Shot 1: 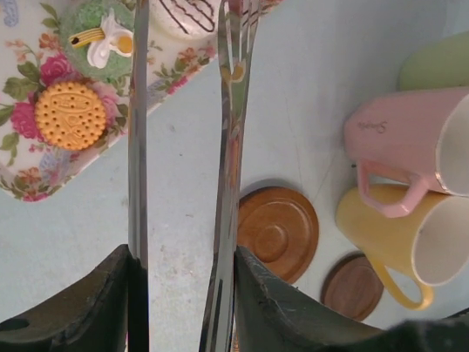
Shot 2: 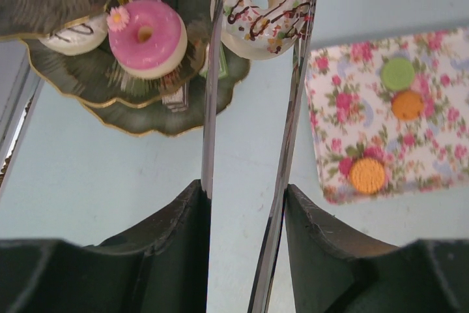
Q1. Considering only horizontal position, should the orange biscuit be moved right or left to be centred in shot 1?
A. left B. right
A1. B

